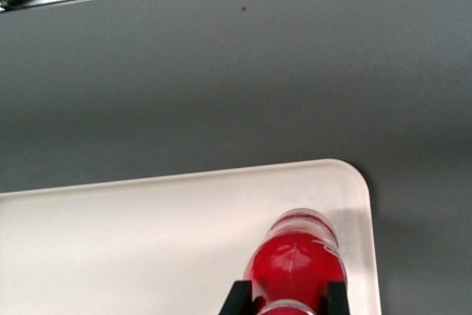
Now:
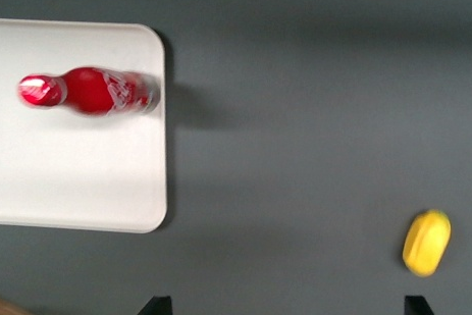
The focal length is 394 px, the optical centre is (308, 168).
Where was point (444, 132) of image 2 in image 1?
out of view
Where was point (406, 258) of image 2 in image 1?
out of view
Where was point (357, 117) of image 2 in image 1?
out of view
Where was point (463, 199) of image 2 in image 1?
out of view
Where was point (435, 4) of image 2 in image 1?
out of view
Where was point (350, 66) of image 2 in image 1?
out of view
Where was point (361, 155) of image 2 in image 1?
out of view
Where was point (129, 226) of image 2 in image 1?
out of view
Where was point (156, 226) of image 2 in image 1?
out of view
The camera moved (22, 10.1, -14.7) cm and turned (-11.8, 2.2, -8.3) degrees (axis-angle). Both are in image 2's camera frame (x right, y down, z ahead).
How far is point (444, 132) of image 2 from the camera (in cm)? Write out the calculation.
Same point in image 1: out of view, so can't triangulate
Depth: about 49.3 cm
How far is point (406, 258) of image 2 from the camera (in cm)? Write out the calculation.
Same point in image 1: out of view, so can't triangulate
Depth: about 49.2 cm
